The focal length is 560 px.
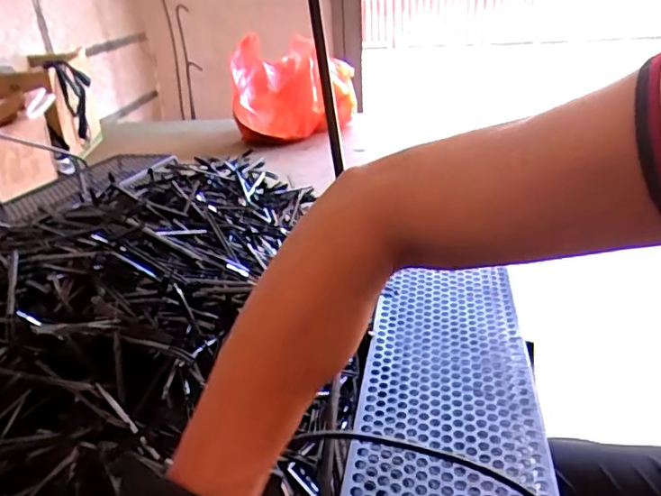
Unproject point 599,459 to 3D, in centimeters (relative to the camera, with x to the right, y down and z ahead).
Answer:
(27.1, 21.3, 56.7)

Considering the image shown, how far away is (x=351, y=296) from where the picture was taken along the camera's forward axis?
0.303 metres

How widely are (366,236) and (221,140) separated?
1209mm

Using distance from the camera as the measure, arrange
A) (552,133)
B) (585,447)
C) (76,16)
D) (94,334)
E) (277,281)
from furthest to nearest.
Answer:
(76,16), (585,447), (94,334), (277,281), (552,133)

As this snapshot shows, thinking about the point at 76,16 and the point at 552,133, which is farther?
the point at 76,16

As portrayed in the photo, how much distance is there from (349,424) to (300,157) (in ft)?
2.739

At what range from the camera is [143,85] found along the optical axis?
186.3 centimetres

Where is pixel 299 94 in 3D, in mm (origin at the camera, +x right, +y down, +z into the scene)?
(-77, -380, 1392)

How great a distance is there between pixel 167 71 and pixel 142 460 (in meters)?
1.717

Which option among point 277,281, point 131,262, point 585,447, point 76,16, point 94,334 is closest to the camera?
point 277,281

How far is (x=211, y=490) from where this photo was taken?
277mm

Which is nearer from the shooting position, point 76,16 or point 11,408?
point 11,408

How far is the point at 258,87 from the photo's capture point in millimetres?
1412

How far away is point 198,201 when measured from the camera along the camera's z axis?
63.6cm

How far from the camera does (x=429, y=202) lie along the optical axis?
0.292 m

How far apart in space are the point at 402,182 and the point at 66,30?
4.971ft

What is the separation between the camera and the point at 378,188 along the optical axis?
30.1 cm

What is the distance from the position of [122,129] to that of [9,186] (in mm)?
579

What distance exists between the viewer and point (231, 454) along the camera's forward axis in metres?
0.279

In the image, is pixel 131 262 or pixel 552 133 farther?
pixel 131 262

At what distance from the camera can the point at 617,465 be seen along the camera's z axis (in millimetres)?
555

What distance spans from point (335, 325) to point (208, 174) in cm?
44.3

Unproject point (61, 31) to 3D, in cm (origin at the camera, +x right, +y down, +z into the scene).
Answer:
(-71.0, -57.2, 148.6)
